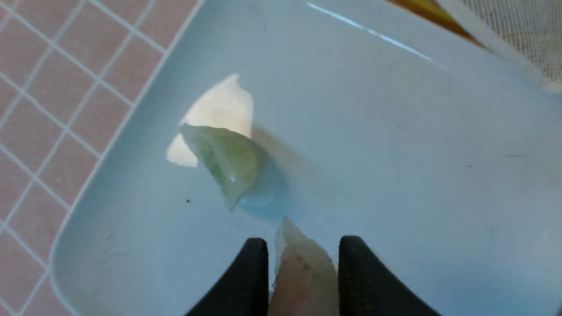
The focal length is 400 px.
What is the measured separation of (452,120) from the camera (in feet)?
0.727

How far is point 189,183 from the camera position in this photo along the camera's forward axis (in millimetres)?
252

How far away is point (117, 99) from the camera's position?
0.901 feet

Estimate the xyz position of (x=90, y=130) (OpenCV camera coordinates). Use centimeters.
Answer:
(-13.7, -2.4, 27.6)

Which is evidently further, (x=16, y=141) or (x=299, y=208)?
(x=16, y=141)

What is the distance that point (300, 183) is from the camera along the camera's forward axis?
23.7 centimetres

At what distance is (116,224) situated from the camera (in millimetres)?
255

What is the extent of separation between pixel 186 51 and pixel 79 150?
104 millimetres

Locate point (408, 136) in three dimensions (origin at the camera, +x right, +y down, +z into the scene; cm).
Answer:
(6.7, -1.6, 22.7)

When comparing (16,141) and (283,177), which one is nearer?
(283,177)

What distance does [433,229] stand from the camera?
0.218m

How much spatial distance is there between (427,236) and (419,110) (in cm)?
7.1

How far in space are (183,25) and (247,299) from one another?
227 millimetres

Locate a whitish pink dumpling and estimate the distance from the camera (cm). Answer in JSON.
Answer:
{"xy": [303, 272], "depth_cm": 10.3}

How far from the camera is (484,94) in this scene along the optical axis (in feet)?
0.704

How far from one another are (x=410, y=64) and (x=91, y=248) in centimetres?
22.7

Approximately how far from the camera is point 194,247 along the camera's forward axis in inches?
9.70
